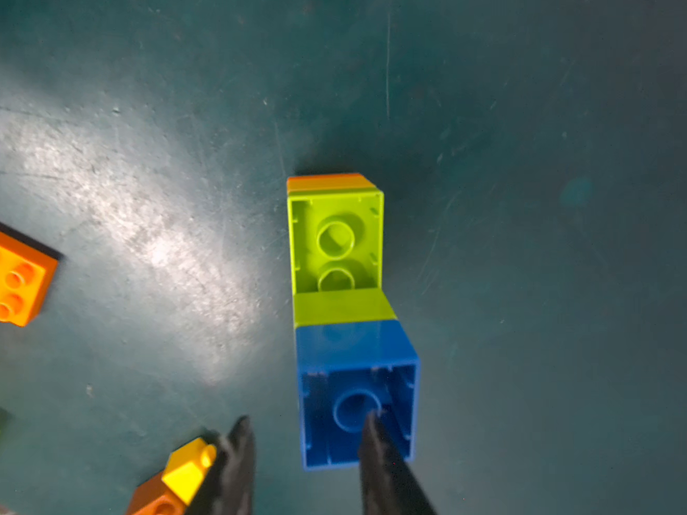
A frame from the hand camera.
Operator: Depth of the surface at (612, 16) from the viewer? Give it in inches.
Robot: 6.0
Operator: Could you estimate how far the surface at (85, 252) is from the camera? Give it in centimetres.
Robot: 15.3
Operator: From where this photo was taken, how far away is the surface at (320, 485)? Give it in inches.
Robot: 8.6
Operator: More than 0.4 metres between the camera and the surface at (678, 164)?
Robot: No
